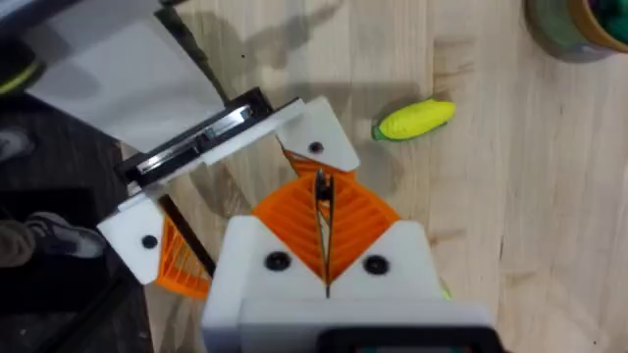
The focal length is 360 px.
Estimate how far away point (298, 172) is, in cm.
25.5
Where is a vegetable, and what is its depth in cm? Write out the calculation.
Position in the image: (414, 120)
Edge pixels: (373, 138), (454, 103)
Apparent span = √((454 - 373)² + (138 - 103)²) = 88 px
Actual span ≈ 9.4 cm
Distance from the camera = focal length × actual span / apparent span = 360 × 9.4 / 88 = 38.5 cm
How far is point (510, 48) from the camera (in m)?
0.39
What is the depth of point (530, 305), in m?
0.46
